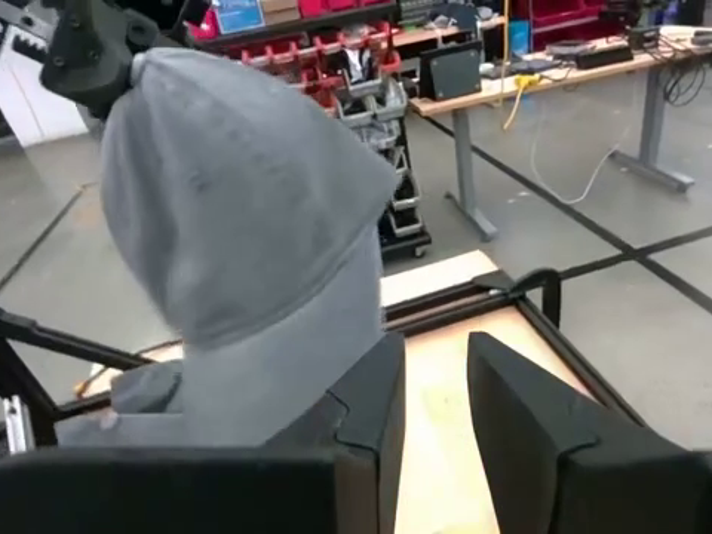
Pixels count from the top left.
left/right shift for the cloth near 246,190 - Left: 3.0 in
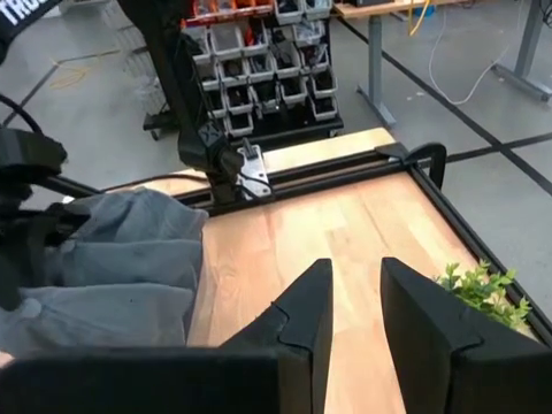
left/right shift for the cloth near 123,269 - Left: 8.4 in
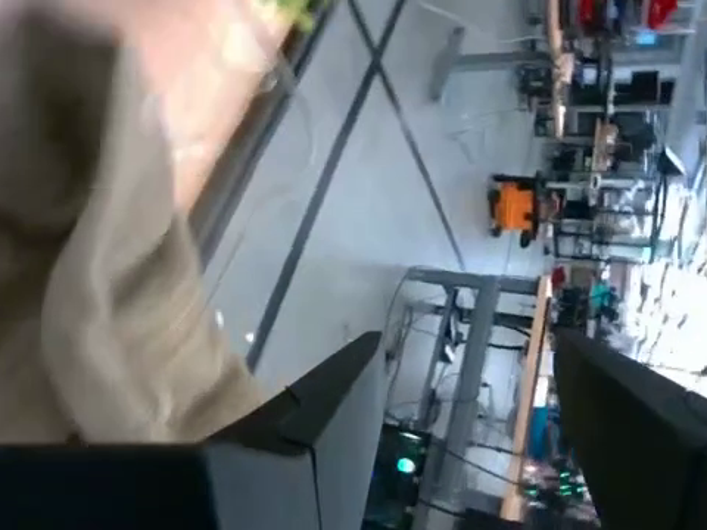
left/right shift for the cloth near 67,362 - Left: 7.1 in
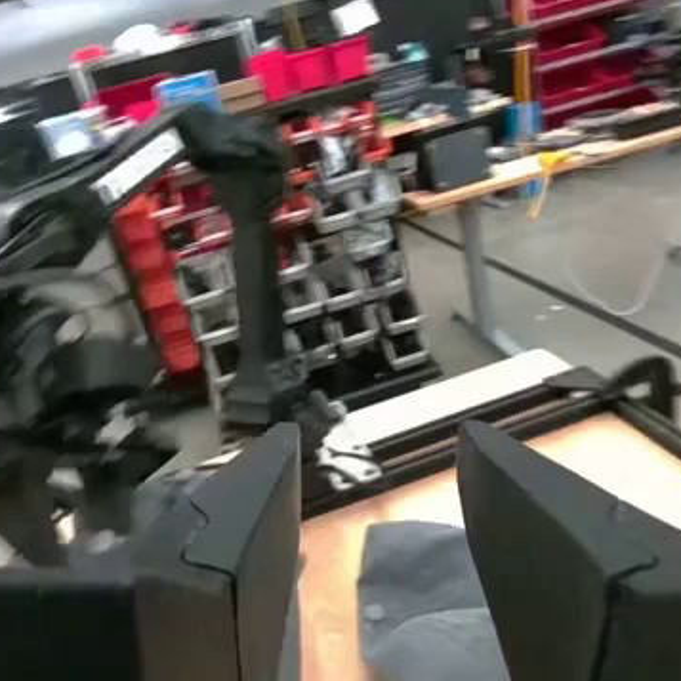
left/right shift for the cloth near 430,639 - Right: 2.9 in
